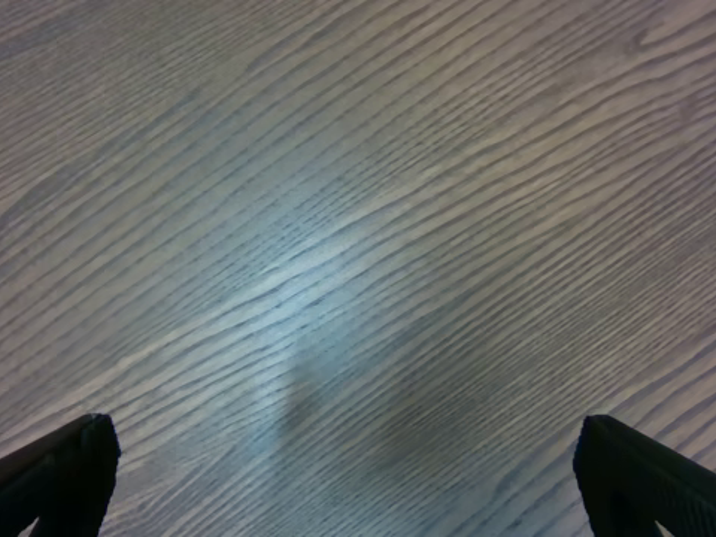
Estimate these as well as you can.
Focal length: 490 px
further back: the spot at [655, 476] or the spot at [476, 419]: spot at [476, 419]
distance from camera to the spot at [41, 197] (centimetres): 28.0
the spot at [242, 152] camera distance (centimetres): 28.6
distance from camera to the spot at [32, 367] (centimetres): 26.5
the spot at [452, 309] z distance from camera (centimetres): 27.5
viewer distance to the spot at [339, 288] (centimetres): 27.6
